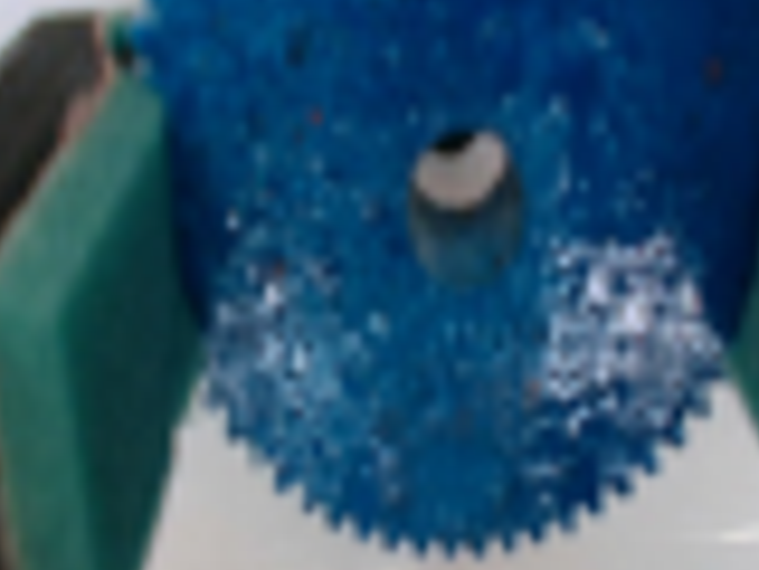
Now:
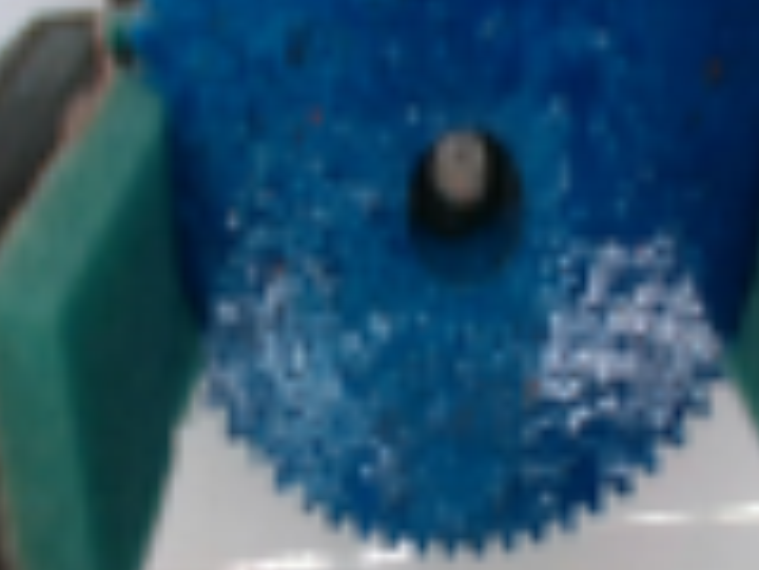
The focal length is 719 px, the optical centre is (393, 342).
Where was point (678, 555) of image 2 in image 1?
[707, 560]
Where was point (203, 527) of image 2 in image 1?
[234, 540]
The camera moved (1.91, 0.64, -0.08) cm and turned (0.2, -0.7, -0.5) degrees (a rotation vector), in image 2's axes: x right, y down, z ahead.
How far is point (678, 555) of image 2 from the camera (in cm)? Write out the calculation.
Same point in image 1: (707, 560)
Lens distortion: too large to triangulate
Estimated depth ~ 33.0 cm
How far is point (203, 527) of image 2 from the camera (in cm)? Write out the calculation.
Same point in image 1: (234, 540)
Lens distortion: small
Without the rotation = (234, 540) rotated by (-0.2, 0.7, 0.5) degrees = (241, 541)
Shift in x = 241 - 203 = 38 px
Pixels from centre = 241 - 393 = -152 px
Depth = (focal length * move right - pixels from centre * move ahead) / shift = (719 * 1.91 - (-152) * (-0.08)) / 38 = (1373.29 - 12.16) / 38 = 1361.13 / 38 = 35.8 cm
